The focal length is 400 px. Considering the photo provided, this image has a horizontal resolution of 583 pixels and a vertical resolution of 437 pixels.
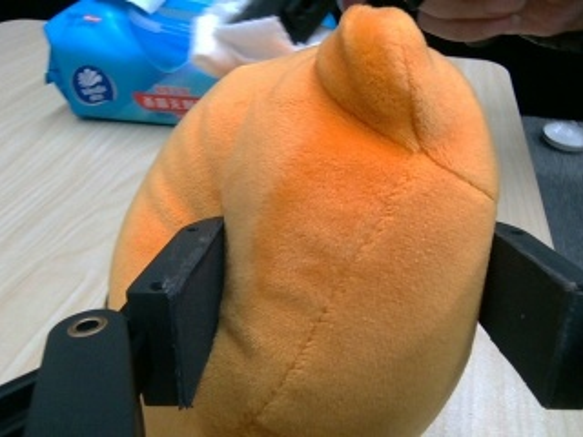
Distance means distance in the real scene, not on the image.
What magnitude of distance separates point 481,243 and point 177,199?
6.7cm

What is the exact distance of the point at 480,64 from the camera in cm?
38.0

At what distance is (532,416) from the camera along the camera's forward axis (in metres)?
0.142

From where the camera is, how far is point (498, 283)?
8.4cm

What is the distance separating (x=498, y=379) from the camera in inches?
6.00

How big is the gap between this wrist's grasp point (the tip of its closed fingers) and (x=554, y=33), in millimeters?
187

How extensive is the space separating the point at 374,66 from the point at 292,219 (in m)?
0.030

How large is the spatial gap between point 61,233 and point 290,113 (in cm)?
19.8

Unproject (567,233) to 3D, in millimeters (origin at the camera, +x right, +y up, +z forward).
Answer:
(793, -44, 1087)

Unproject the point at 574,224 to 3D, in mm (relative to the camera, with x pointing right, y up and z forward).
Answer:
(832, -19, 1109)

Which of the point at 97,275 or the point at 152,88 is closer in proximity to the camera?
the point at 97,275

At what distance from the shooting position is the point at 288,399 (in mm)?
71

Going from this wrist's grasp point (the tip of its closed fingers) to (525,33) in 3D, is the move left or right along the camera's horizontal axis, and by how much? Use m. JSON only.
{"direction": "right", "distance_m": 0.108}

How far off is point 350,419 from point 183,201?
0.194 ft

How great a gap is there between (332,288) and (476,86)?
342mm

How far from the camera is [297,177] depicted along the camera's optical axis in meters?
0.072

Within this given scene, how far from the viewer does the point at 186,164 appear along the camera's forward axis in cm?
9.4

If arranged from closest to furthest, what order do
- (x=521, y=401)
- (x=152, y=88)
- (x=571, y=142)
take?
(x=521, y=401) < (x=152, y=88) < (x=571, y=142)

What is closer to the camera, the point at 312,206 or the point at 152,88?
the point at 312,206

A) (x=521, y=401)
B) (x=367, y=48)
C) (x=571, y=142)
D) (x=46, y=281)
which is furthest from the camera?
(x=571, y=142)

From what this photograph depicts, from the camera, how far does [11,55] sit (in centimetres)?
42.7

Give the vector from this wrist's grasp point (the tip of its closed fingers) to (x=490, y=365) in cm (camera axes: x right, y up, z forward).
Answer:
(6.6, -5.3, 4.4)

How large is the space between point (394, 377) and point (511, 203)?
0.198 metres

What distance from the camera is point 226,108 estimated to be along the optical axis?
0.090 metres

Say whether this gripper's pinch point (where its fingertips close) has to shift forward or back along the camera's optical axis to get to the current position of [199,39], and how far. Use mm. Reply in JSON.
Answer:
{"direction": "forward", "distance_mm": 23}

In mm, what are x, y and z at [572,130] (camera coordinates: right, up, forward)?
(1035, 326, 1390)
